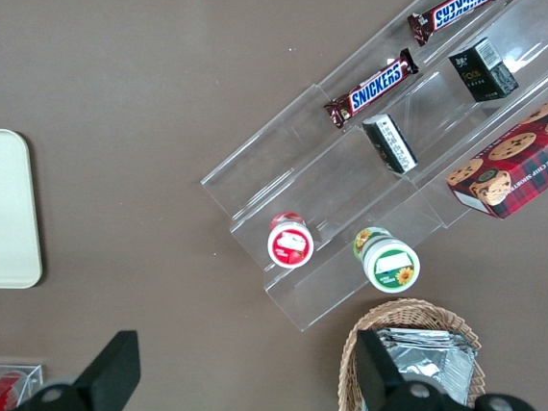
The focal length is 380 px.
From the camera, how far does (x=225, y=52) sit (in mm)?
547

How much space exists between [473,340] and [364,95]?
15.82 inches

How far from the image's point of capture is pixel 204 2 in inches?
20.99

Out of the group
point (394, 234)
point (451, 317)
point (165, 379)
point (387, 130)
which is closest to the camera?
point (387, 130)

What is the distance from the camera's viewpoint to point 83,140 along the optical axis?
56.8 cm

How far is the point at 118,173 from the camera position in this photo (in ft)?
1.902

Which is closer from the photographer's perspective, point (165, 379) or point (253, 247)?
point (253, 247)

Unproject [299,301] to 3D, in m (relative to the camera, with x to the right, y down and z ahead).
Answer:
(0.038, 0.143, 0.569)

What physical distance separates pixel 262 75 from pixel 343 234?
27.0 cm

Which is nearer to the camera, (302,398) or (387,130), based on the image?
(387,130)

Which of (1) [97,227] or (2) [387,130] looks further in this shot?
(1) [97,227]

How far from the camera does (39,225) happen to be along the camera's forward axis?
0.594 meters

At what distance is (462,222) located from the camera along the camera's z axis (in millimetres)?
606

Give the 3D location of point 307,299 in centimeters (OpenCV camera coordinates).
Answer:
(4.9, 13.9, 56.5)

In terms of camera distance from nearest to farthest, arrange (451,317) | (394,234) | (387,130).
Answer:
(387,130) < (394,234) < (451,317)

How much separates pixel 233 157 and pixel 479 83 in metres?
0.335

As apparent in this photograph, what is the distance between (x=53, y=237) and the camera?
1.970ft

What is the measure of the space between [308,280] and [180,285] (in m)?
0.208

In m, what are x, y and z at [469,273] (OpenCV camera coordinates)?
(0.317, 0.111, 0.622)

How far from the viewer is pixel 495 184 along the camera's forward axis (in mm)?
350

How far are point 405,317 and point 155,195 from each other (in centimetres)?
43.8

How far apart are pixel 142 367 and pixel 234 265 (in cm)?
25.6

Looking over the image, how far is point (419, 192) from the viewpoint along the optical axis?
20.51 inches
